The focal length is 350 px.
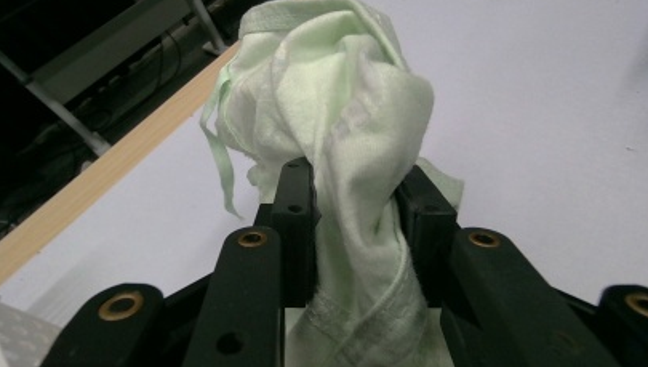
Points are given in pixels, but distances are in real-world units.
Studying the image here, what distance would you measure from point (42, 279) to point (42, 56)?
1465 mm

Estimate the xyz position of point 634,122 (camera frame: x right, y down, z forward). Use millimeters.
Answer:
(220, -43, 244)

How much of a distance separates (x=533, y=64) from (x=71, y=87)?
150.0 centimetres

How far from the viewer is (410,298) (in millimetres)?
82

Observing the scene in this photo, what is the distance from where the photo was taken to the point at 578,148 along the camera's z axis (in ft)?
0.798

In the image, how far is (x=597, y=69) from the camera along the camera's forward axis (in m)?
0.282

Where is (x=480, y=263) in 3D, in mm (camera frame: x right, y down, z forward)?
(30, 15, 66)

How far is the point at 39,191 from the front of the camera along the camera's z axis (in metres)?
1.390

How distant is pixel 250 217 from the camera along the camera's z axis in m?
0.278

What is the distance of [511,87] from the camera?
292 millimetres

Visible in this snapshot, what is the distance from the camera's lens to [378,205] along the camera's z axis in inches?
3.42

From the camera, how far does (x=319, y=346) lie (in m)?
0.089

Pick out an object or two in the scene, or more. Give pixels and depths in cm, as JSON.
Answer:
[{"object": "pale green cloth", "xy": [344, 149], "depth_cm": 8.6}]

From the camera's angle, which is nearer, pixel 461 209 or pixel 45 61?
pixel 461 209

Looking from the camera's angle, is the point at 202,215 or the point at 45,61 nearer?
the point at 202,215

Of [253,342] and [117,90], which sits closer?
[253,342]

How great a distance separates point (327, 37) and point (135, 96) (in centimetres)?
179.7

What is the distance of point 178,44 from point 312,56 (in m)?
2.030
